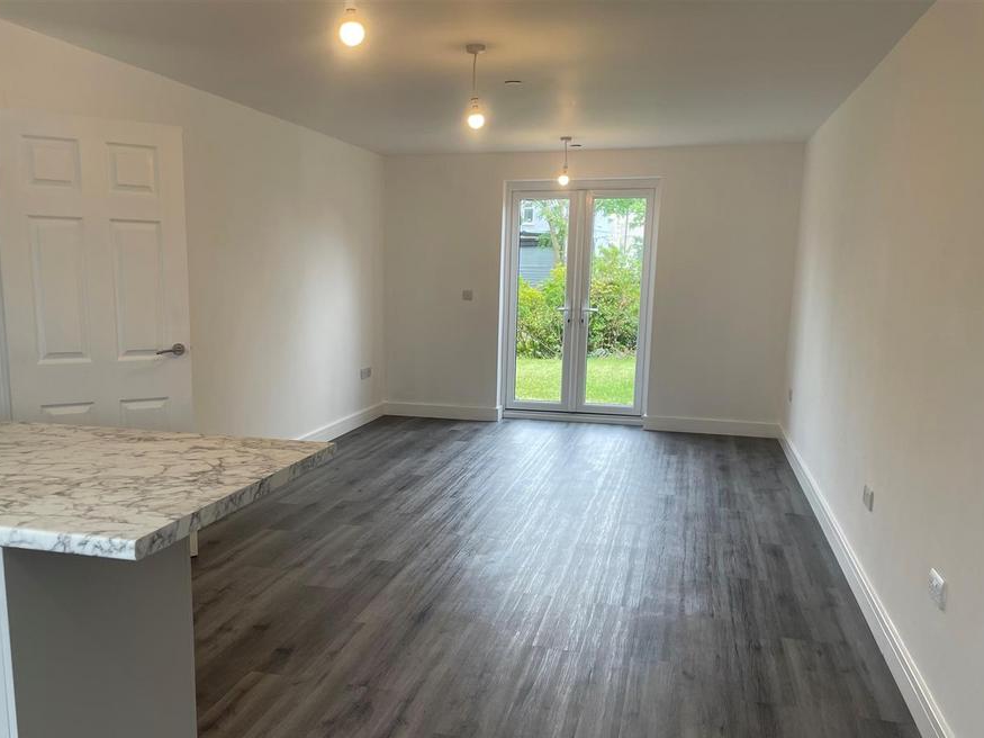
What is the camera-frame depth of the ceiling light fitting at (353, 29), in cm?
260.9
